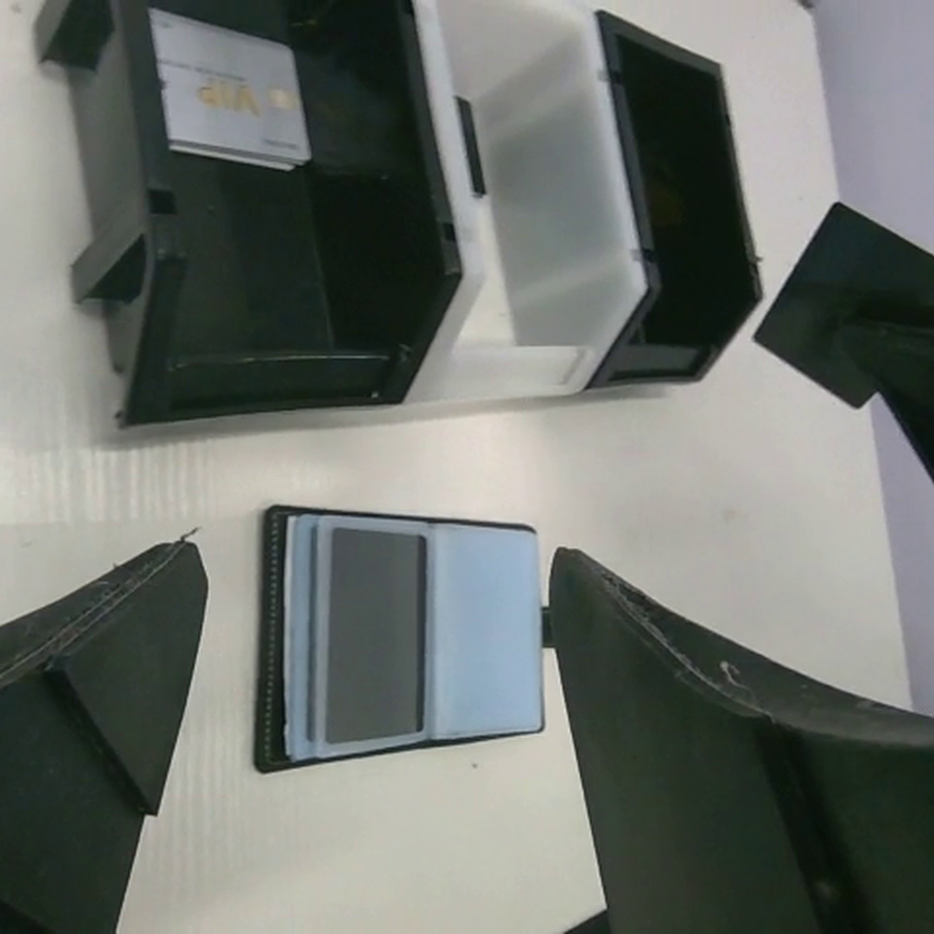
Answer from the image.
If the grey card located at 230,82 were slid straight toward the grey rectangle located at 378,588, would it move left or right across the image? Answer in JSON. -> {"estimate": "right"}
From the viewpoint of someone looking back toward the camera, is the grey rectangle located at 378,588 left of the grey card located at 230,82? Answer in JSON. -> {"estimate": "yes"}
